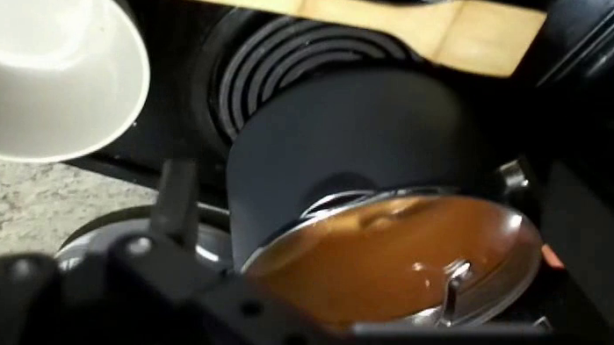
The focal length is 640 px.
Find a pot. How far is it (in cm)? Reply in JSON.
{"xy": [357, 135], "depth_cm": 43.5}
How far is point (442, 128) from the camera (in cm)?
44.8
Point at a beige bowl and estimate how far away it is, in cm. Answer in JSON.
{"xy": [15, 57], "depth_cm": 46.9}
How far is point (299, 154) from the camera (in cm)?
44.8
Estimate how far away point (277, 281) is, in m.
0.539
